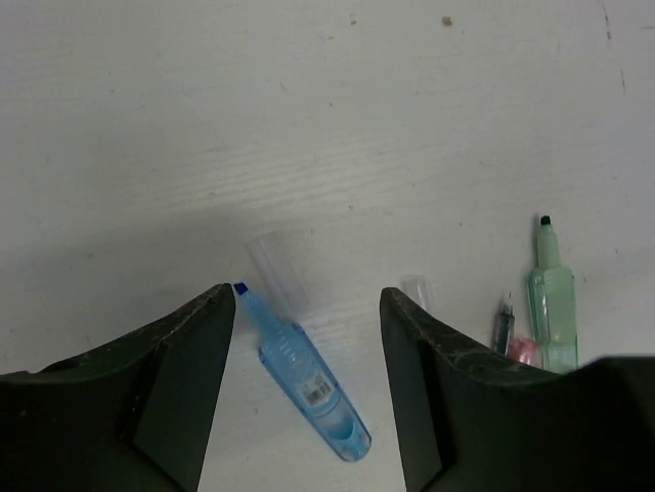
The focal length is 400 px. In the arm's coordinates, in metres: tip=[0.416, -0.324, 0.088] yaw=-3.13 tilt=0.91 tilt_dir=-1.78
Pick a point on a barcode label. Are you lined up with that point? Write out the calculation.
Barcode label: at (317, 390)
Spot straight below the gripper: (277, 280)
Offset right in the picture ≈ 0.019 m
Offset up in the picture ≈ -0.056 m
Picture right, in the arm's axes = (cos(yaw), sin(yaw)) = (cos(-3.13), sin(-3.13)) = (-1.000, -0.012)
Picture up, in the arm's axes = (-sin(yaw), cos(yaw)) = (0.012, -1.000)
Move = offset right × picture right + offset up × picture up = 0.019 × (-1.000, -0.012) + (-0.056) × (0.012, -1.000) = (-0.020, 0.056) m
Target = tip + move = (0.416, -0.324) + (-0.020, 0.056) = (0.396, -0.268) m
Distance to move = √((-0.020)² + 0.056²) = 0.059 m
Lined up (within 0.02 m)? 0.059 ≥ 0.02, so no
